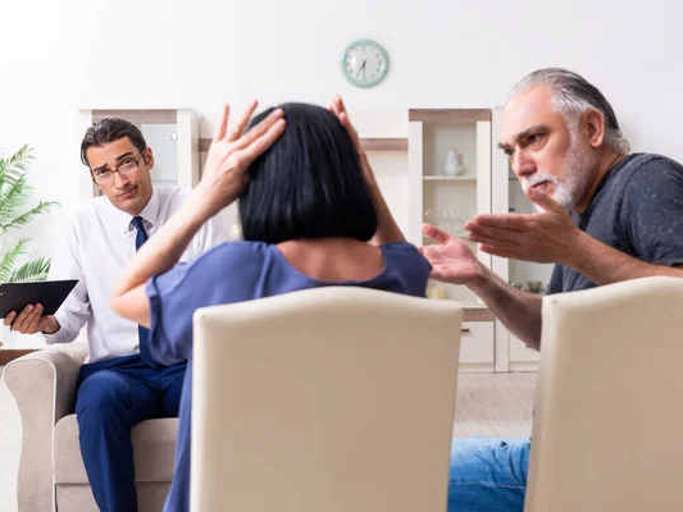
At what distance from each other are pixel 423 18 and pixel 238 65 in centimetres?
134

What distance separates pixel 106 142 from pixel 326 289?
2002 millimetres

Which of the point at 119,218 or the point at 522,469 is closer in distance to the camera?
the point at 522,469

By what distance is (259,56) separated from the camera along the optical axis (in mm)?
6389

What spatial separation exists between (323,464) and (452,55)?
5.55 metres

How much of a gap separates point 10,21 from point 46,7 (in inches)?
10.7

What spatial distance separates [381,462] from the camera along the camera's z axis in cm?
126

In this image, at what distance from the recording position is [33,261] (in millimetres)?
6410

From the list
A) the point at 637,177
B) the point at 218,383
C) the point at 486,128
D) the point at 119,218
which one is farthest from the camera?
the point at 486,128

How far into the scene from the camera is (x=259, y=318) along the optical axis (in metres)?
1.18

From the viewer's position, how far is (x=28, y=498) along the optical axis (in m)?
2.65

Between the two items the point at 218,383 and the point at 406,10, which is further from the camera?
the point at 406,10

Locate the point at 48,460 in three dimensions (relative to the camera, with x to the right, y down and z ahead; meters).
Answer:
(-0.85, 0.59, 2.65)

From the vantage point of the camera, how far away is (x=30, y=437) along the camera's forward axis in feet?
8.66

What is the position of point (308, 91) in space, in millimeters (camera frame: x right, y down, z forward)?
(-234, -1157, 6421)

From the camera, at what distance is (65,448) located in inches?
102

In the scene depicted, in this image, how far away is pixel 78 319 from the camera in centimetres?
302

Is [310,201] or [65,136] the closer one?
[310,201]

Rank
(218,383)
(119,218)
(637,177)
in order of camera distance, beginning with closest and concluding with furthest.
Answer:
(218,383)
(637,177)
(119,218)

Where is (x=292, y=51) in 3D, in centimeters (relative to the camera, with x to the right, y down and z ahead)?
(-34, -143, 640)

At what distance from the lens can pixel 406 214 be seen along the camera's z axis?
6.52 m

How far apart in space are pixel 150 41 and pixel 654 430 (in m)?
5.64

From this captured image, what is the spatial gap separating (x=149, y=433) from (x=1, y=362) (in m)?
4.32
